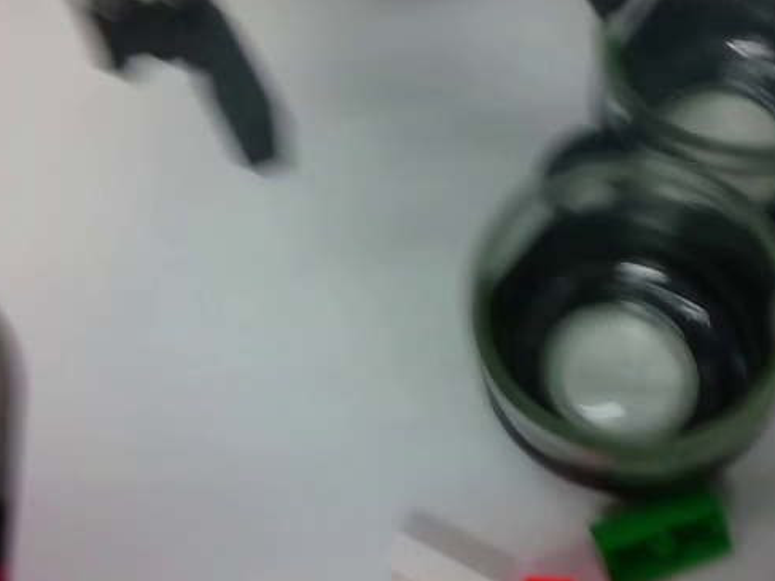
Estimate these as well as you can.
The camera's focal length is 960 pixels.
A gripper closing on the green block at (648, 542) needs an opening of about 1.7 cm.
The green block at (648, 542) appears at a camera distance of 23.4 cm.
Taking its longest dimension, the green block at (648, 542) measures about 3.0 cm.
